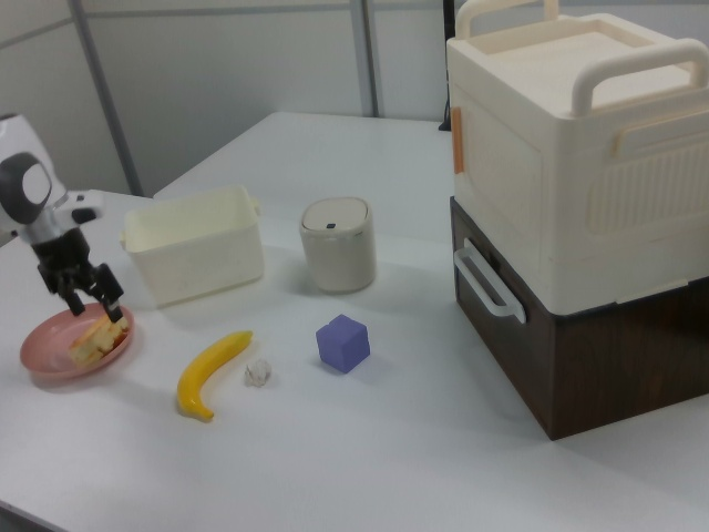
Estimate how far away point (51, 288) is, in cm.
110.7
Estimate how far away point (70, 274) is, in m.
1.054
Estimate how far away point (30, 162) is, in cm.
89.9
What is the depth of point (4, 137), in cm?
89.9
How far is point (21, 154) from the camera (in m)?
0.906
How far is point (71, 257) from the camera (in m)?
1.018
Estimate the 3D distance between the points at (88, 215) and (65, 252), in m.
0.067
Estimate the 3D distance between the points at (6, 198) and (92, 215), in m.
0.157
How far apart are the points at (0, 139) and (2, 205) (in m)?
0.104
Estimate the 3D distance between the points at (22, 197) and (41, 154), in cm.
11.2
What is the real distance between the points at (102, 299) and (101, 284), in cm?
3.7
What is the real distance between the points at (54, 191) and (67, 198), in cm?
2.6
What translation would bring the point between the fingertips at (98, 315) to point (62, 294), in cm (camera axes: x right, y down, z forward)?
-5.4, -3.5, -1.2
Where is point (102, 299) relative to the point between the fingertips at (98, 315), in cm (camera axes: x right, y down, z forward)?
3.0, -2.9, -6.0
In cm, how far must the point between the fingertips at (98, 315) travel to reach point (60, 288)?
7.3
